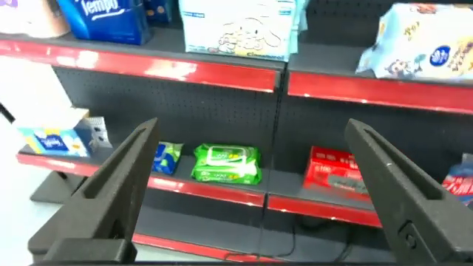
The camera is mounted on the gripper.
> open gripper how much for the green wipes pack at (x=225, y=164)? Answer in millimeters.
113 millimeters
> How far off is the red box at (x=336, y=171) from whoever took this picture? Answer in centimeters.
66.4 centimeters
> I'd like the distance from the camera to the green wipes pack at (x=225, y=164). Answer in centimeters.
70.6 centimeters
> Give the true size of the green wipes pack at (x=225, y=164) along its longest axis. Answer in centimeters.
18.4 centimeters
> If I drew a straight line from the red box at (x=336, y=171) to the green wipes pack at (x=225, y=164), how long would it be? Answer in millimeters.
307 millimeters
